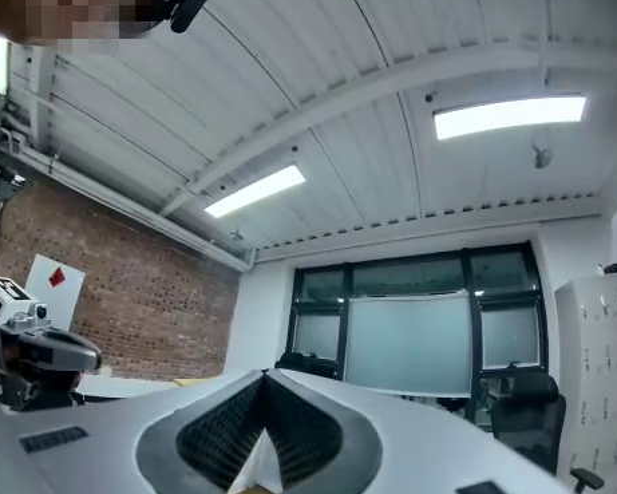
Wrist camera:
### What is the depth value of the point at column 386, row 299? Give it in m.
about 2.851 meters

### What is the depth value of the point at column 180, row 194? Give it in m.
about 2.173 meters

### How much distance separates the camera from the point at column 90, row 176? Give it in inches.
about 72.9 inches

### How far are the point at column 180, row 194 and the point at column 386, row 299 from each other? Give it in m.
about 3.119 meters

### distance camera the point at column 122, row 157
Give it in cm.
about 171.8 centimeters

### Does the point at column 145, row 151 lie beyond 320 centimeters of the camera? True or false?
false

